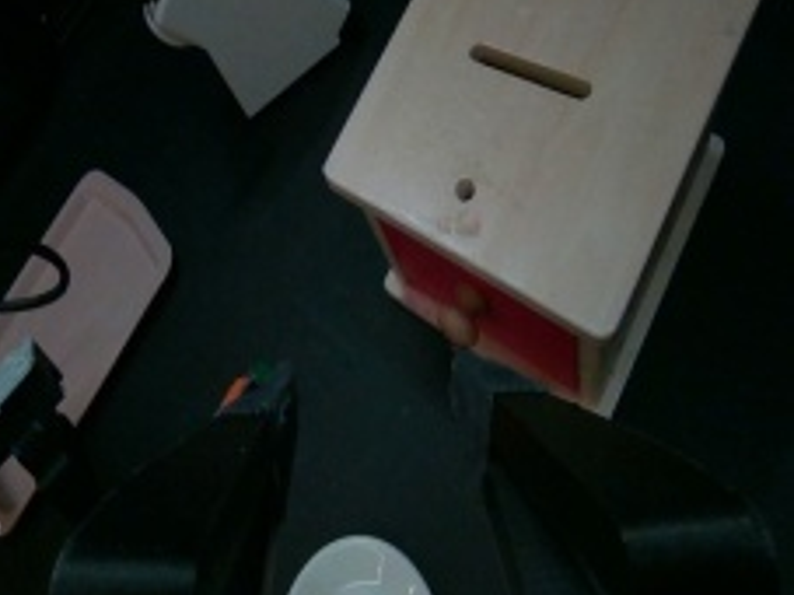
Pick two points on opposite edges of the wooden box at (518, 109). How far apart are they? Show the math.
Actual size ≈ 19.8 cm
Edge pixels: (386, 52), (704, 189)
Size in pixels = √((704 - 386)² + (189 - 52)²) = 346 px
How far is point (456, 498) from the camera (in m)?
0.318
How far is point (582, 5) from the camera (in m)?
0.243
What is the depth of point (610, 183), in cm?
21.5
